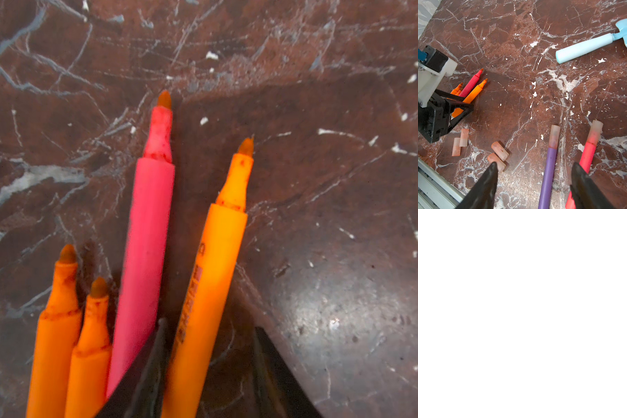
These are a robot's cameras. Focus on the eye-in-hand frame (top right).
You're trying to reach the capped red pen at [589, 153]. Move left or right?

Hmm, right.

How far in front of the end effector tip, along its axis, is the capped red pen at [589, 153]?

Close to 7.6 centimetres.

